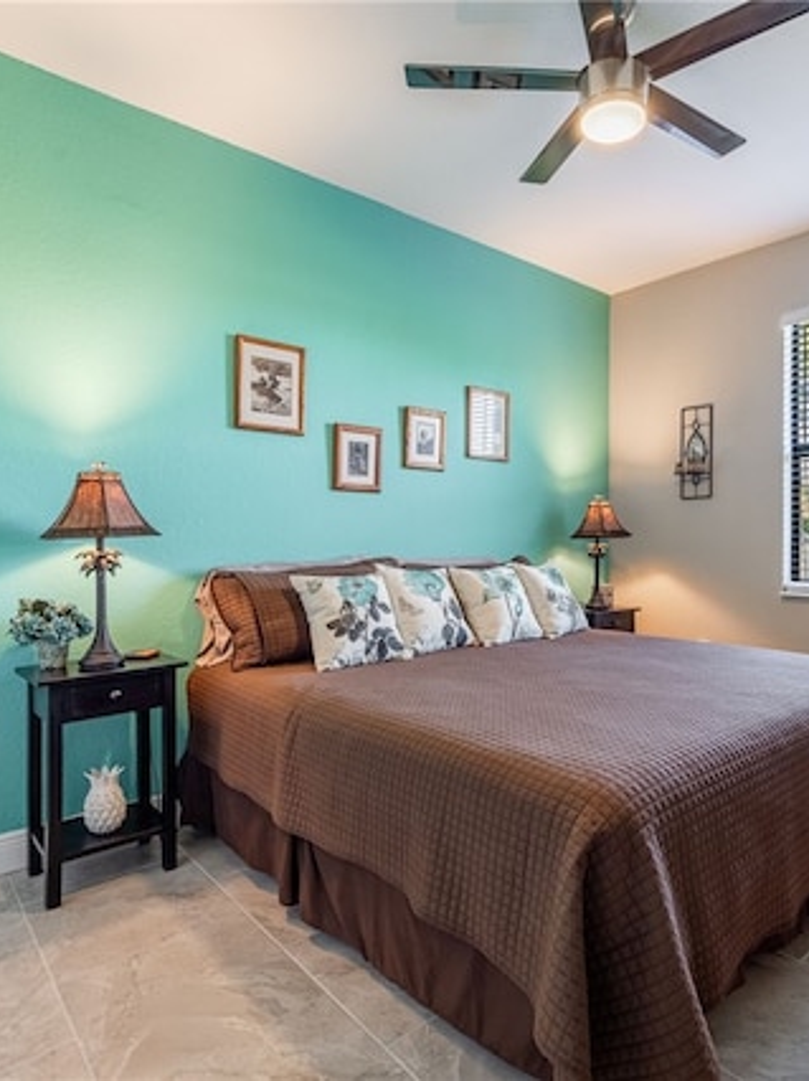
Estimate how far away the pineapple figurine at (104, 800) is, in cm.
226.0
